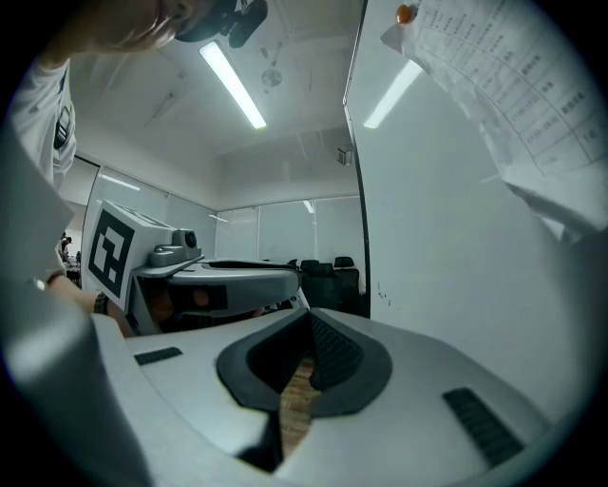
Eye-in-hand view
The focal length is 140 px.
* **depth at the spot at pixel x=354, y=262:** 7.5 feet.
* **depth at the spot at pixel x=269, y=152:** 8.6 feet.
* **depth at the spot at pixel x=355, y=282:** 6.9 feet.
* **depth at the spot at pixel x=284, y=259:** 8.2 feet.
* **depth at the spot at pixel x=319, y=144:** 8.1 feet.
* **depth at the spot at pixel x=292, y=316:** 0.3 feet.
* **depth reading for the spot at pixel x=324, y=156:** 8.3 feet.
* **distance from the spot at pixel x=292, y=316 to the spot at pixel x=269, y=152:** 10.6 feet.
